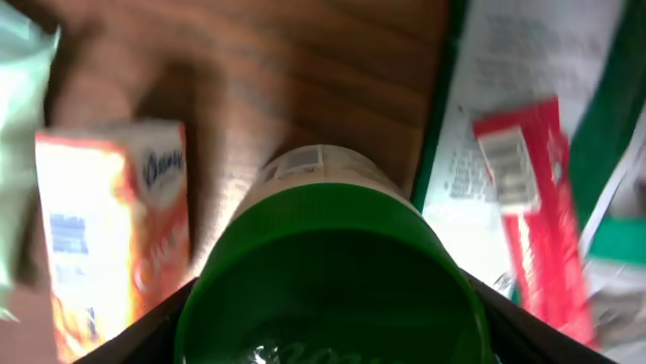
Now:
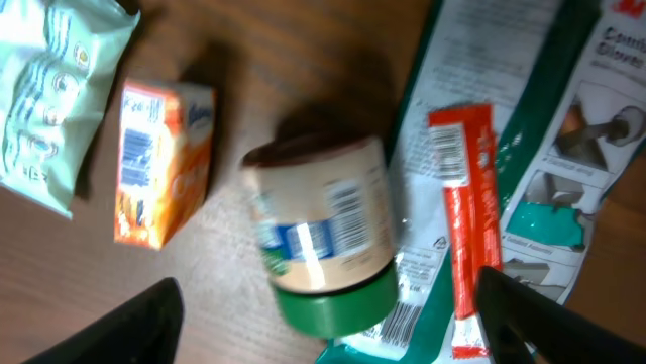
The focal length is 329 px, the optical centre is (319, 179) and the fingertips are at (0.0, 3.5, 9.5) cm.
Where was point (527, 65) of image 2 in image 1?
[601, 41]
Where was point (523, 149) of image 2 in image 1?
[604, 151]
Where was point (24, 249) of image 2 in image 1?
out of view
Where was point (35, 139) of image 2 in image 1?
out of view
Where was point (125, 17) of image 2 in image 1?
[41, 39]
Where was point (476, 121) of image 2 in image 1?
[539, 124]
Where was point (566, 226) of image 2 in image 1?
out of view
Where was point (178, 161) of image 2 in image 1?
[137, 240]
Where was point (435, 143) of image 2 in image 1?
[487, 158]
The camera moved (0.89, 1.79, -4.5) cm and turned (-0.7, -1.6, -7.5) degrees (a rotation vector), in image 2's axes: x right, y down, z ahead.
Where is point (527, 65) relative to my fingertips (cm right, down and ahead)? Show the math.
Same point in image 1: (601, 41)
Lens distortion: small
With the camera's turn undone = (601, 41) rotated by (0.7, 1.6, 7.5) degrees = (635, 72)
Shift in x = 635 - 527 = 108 px
Pixels from centre = 635 - 319 = 316 px
Depth = (focal length * move right - pixels from centre * move ahead) / shift = (329 * 0.89 - 316 * (-4.5)) / 108 = (292.81 - (-1422)) / 108 = 1714.81 / 108 = 15.9 cm
Right of the camera ≈ 10.2 cm
Down from the camera ≈ -5.6 cm
From the fingertips = (right, down, depth) - fingertips = (10.2, -5.6, 15.9) - (0.0, 3.5, 9.5) = (10.2, -9.1, 6.4) cm
If I closed now, would that point be between the fingertips? no
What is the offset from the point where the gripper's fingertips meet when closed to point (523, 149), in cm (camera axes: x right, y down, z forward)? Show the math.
Same point in image 1: (604, 151)
Lens distortion: small
With the camera's turn undone = (604, 151) rotated by (0.7, 1.6, 7.5) degrees = (622, 185)
Shift in x = 622 - 523 = 99 px
Pixels from centre = 622 - 319 = 303 px
Depth = (focal length * move right - pixels from centre * move ahead) / shift = (329 * 0.89 - 303 * (-4.5)) / 99 = (292.81 - (-1363.5)) / 99 = 1656.31 / 99 = 16.7 cm
Right of the camera ≈ 10.5 cm
Down from the camera ≈ -1.6 cm
From the fingertips = (right, down, depth) - fingertips = (10.5, -1.6, 16.7) - (0.0, 3.5, 9.5) = (10.5, -5.1, 7.2) cm
If I closed now, would that point be between the fingertips? no
